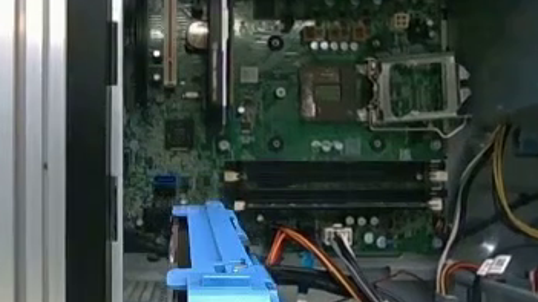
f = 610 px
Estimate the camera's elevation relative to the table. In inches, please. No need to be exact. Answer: It's 18 inches up.
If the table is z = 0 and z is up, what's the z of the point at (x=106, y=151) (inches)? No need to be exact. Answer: Its height is 7 inches.
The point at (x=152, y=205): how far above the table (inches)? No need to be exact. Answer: Its height is 1 inch.
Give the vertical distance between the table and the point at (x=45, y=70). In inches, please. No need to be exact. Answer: Its height is 0 inches.
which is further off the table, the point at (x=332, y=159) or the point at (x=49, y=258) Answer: The point at (x=332, y=159) is higher.
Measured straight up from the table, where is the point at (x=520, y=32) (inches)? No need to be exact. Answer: It's 4 inches up.
